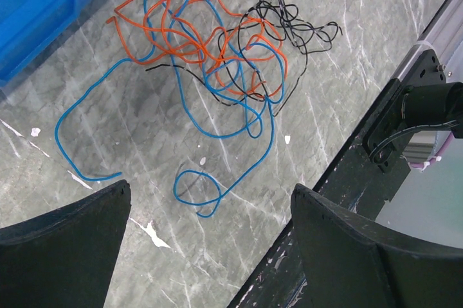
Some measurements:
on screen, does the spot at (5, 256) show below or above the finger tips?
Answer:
below
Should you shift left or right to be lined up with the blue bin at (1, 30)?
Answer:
left
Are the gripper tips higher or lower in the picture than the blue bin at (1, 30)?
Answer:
lower
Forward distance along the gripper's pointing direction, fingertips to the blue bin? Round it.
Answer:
3 inches
